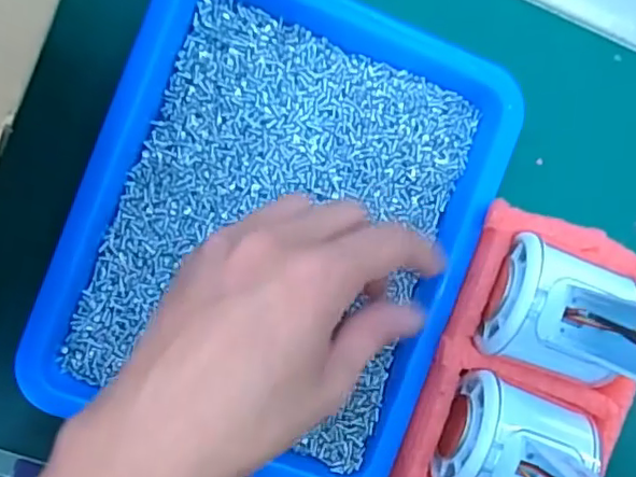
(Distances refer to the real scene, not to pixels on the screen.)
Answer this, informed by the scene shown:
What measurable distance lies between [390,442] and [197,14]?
0.217 meters

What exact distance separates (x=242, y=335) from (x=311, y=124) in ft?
0.459

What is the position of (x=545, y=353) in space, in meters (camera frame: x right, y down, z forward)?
(0.094, 0.048, 0.251)

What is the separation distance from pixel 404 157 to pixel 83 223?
150mm

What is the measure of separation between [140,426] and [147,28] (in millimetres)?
172

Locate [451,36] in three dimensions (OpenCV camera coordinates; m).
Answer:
(0.069, -0.104, 0.326)

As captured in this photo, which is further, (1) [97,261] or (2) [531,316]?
(1) [97,261]

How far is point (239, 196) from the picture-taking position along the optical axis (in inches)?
11.64

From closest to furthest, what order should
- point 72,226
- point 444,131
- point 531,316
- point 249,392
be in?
point 249,392, point 531,316, point 72,226, point 444,131

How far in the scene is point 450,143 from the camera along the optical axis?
0.995 feet

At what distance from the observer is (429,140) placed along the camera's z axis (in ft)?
0.993

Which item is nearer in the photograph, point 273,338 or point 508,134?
point 273,338

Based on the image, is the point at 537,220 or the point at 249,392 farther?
the point at 537,220

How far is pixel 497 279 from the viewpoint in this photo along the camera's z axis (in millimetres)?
274

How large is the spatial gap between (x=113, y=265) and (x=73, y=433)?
0.099 meters

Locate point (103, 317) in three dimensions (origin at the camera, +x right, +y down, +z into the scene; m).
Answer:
(-0.097, 0.036, 0.286)

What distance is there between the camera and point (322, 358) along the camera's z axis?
204 millimetres

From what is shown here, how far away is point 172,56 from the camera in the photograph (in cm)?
29.0

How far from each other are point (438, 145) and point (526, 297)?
0.092 m

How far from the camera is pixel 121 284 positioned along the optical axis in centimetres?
28.8

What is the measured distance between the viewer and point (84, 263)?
28.2 cm

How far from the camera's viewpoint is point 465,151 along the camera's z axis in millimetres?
304

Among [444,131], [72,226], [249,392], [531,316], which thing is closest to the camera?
[249,392]
